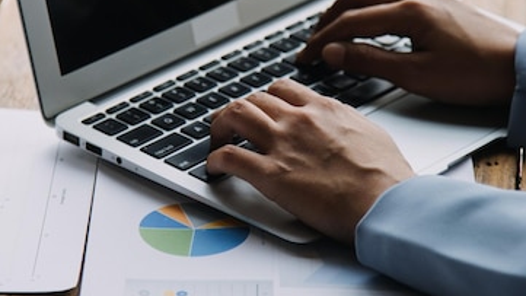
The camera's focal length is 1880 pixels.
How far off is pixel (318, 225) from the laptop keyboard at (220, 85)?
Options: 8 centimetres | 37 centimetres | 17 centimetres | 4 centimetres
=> 17 centimetres
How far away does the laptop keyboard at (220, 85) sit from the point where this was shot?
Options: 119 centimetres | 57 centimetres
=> 119 centimetres
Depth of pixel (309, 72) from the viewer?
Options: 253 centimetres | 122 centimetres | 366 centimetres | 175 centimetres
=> 122 centimetres
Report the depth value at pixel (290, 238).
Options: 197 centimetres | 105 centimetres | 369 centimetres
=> 105 centimetres
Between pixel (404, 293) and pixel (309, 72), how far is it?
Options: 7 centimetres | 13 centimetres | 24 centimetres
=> 24 centimetres
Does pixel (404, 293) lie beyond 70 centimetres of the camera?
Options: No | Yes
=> Yes
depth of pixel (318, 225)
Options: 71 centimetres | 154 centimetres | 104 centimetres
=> 104 centimetres
